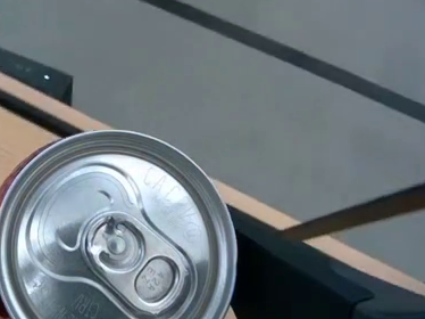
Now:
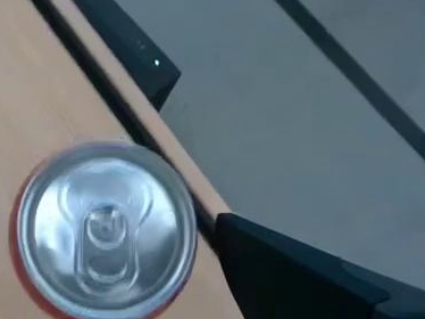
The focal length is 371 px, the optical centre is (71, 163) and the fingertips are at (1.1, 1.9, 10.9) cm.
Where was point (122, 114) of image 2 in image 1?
[41, 121]
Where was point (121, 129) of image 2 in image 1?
[48, 133]
